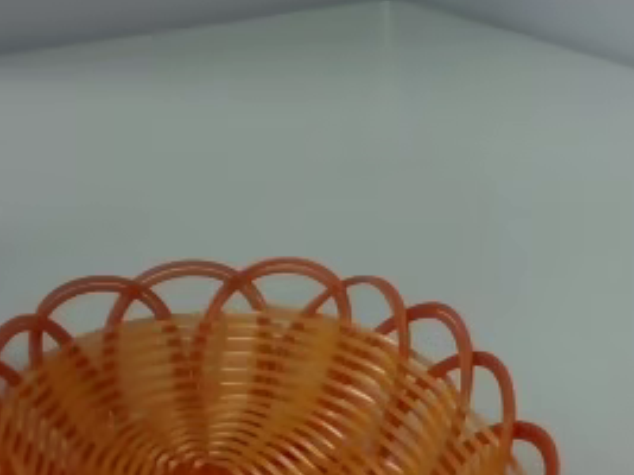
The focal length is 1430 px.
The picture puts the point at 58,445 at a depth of 14.5 inches.
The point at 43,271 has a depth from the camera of 20.9 inches.
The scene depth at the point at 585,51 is 31.9 inches.
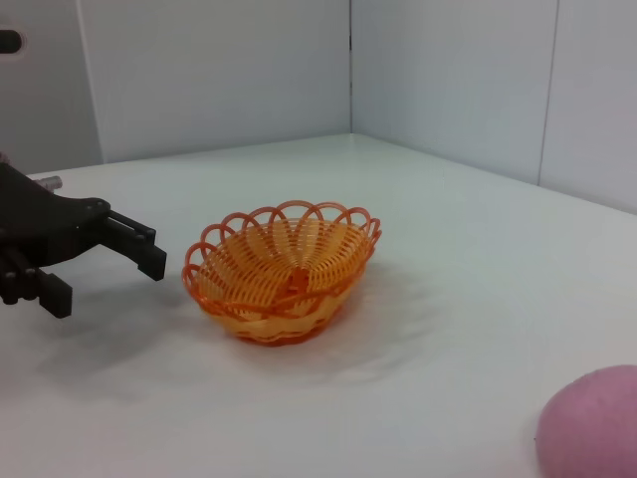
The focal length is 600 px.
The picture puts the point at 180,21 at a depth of 32.8 inches.
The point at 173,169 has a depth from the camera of 31.2 inches.
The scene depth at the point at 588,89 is 23.4 inches.
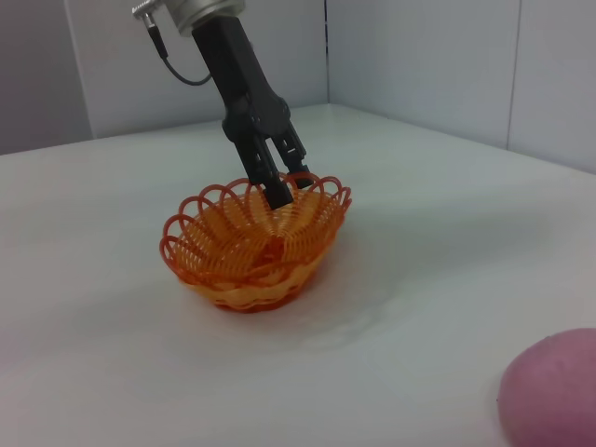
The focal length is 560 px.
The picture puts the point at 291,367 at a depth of 11.9 inches.
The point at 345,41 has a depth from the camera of 35.5 inches.
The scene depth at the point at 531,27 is 23.2 inches.
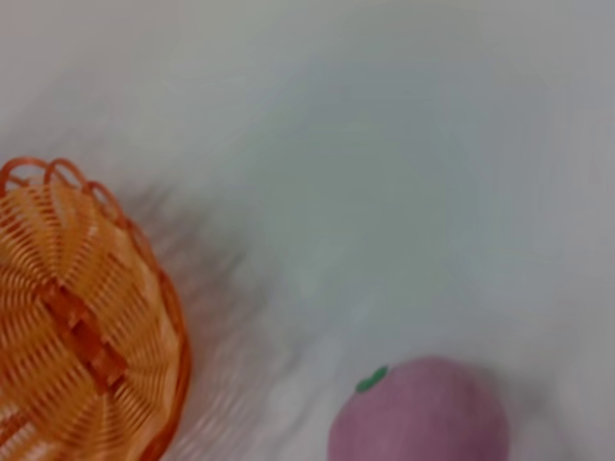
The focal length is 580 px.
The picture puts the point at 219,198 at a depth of 12.1 inches.
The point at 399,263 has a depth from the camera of 10.5 inches.
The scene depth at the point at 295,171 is 11.8 inches.
